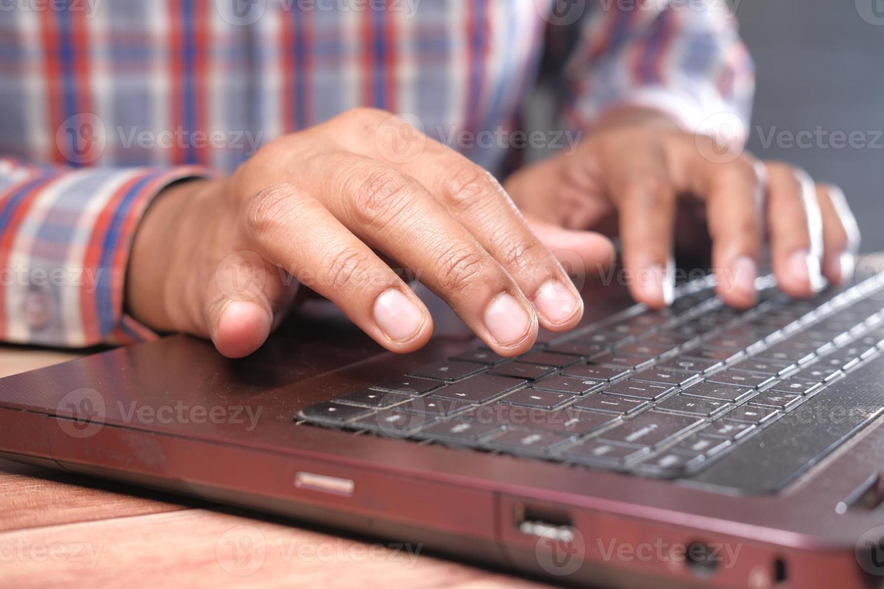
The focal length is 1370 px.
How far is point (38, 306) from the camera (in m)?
0.450
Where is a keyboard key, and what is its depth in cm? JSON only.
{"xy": [570, 421], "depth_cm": 30.3}
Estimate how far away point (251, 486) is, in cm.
29.6
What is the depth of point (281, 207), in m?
0.371
